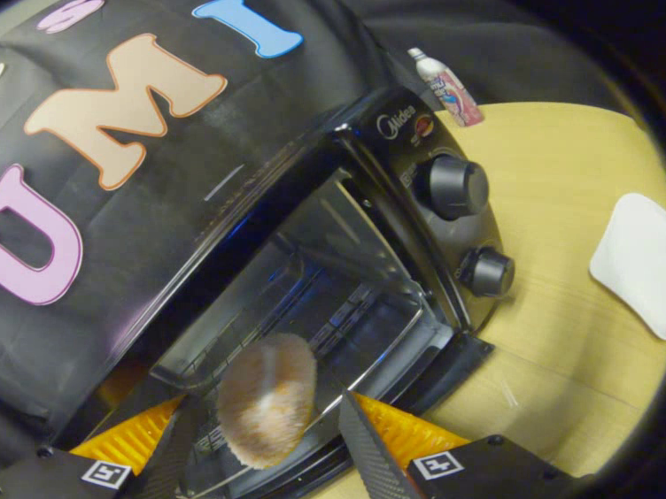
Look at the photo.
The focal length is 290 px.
In the real scene, pixel (112,165) and pixel (415,275) are separated by 57.6 cm, point to point.
Ranking pixel (322,485) and the black toaster oven at (404,134) by depth, the farther comes out as pixel (322,485).
Looking through the camera, pixel (102,453) is about 4.8 cm away.
Pixel (34,217) is at a depth of 35.0 cm.
The camera is separated from pixel (265,438) by 10.8 cm.
